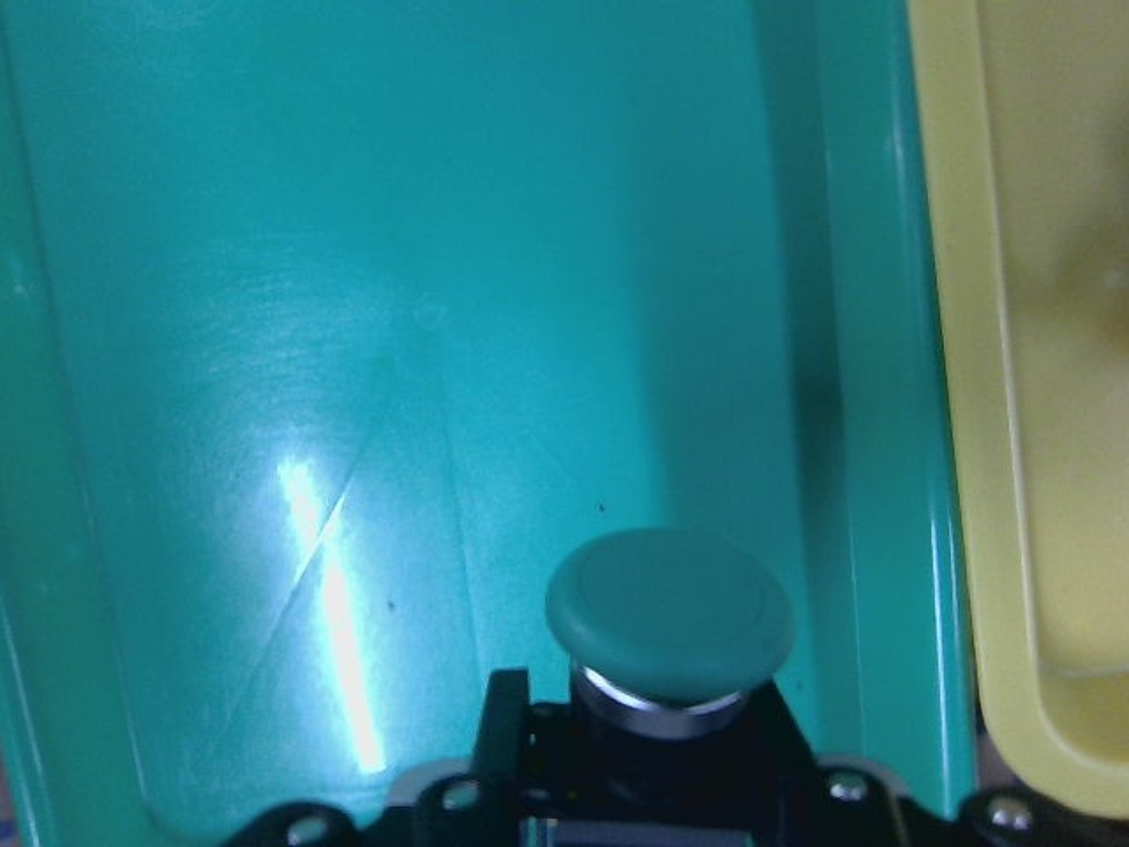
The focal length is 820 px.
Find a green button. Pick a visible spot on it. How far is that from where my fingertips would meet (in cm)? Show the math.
Where the fingertips would meet: pixel (629, 721), depth ≈ 16.0 cm
Green button: pixel (667, 613), depth ≈ 13.2 cm
Ahead = object depth − fingertip depth = 13.2 − 16.0 = -2.8 cm
Right of the fingertips ≈ 0.4 cm
Down from the fingertips ≈ -2.8 cm
Distance = √(ahead² + right² + down²) = √((-2.8)² + 0.4² + (-2.8)²) = 4.0 cm
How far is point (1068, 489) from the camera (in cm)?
21.8
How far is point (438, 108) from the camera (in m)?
0.211
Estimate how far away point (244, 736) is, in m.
0.236
